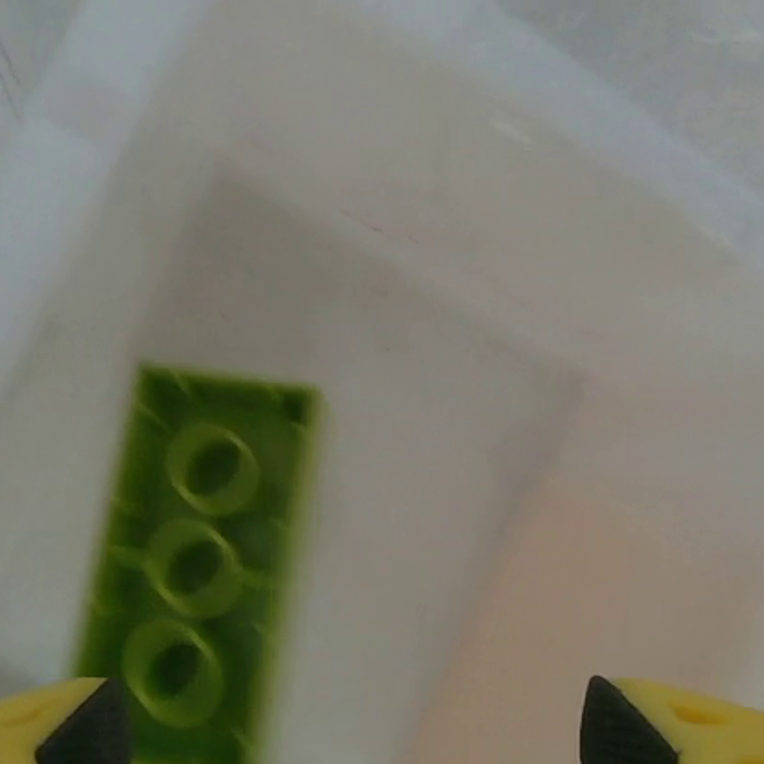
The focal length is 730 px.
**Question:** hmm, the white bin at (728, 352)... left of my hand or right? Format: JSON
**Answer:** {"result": "right"}

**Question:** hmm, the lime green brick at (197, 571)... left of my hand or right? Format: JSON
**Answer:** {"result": "left"}

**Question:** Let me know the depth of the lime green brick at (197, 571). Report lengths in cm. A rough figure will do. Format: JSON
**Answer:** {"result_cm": 13}

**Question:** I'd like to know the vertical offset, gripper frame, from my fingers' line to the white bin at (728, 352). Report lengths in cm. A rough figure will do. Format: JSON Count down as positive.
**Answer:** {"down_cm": -3}

